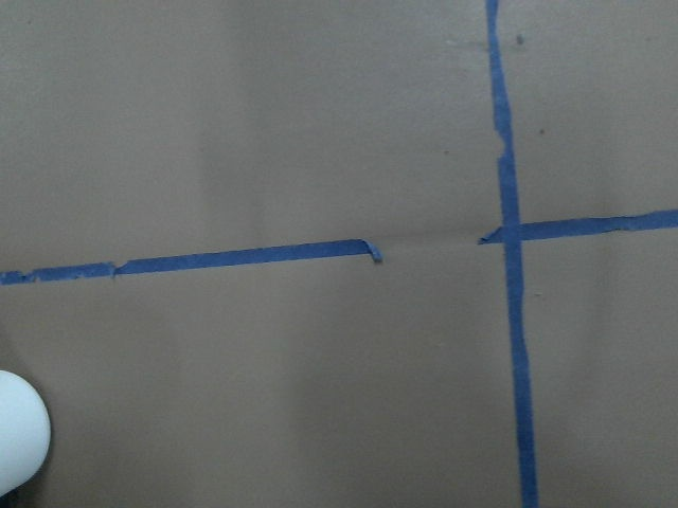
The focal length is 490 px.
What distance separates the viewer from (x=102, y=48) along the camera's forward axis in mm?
340

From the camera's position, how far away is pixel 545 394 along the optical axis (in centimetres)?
28.7

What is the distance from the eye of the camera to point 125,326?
1.119ft

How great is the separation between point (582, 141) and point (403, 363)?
6.59 inches

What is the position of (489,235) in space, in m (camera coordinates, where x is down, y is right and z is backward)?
(-0.010, 0.090, -0.291)

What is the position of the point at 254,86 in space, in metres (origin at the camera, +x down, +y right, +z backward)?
(-0.108, -0.055, -0.318)

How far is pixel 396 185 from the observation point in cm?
30.1

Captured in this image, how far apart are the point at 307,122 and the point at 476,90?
104 millimetres

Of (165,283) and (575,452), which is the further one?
(165,283)

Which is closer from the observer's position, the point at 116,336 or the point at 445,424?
the point at 445,424

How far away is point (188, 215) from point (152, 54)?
113 mm

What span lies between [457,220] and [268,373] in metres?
0.155

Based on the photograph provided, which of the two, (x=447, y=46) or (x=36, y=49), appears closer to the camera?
(x=447, y=46)

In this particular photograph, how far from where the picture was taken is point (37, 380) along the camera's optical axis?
0.356 metres

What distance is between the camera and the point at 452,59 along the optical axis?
293 millimetres

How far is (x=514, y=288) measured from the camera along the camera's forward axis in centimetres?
28.8

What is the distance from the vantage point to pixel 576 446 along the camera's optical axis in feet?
0.931

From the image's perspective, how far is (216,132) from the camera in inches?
12.76

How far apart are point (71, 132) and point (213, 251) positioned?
13.7cm

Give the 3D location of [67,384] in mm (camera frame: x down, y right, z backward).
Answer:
(96, -196, -351)

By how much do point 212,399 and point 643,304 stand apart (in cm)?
27.2
